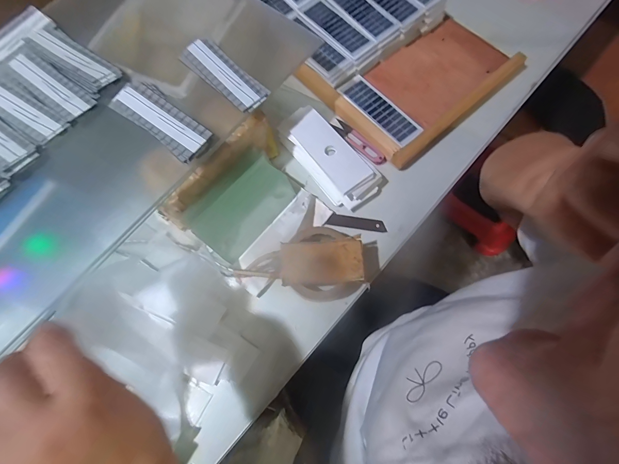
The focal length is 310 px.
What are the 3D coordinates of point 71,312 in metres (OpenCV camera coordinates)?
(-0.220, 0.074, 0.283)

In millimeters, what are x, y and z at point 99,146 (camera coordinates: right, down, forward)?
(-266, -108, 386)

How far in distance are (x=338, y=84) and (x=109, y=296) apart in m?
0.43

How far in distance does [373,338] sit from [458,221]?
0.72 meters

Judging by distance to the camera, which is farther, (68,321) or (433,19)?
(433,19)

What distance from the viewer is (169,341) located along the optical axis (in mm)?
351

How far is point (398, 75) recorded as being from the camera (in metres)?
0.52

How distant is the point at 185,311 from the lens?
0.38m

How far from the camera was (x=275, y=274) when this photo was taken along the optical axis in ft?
1.22

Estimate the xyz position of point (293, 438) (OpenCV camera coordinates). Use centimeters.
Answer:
(-3.0, 39.3, 58.0)

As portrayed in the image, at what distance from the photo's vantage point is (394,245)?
42.4cm

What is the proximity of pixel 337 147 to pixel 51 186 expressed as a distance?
1.190 feet

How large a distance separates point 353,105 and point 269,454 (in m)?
0.64

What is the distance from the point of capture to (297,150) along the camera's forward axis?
1.465 feet

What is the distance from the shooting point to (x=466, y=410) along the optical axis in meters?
0.25

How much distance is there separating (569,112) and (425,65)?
1.735 feet

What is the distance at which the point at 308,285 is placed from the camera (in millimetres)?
368

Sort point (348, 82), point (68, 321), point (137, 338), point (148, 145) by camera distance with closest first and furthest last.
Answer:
point (68, 321), point (137, 338), point (148, 145), point (348, 82)

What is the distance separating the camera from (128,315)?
321 millimetres

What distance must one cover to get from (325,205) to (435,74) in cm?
31.3

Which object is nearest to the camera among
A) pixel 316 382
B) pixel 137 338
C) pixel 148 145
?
pixel 137 338

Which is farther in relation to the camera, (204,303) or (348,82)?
(348,82)

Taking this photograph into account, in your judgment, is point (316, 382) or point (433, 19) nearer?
point (433, 19)
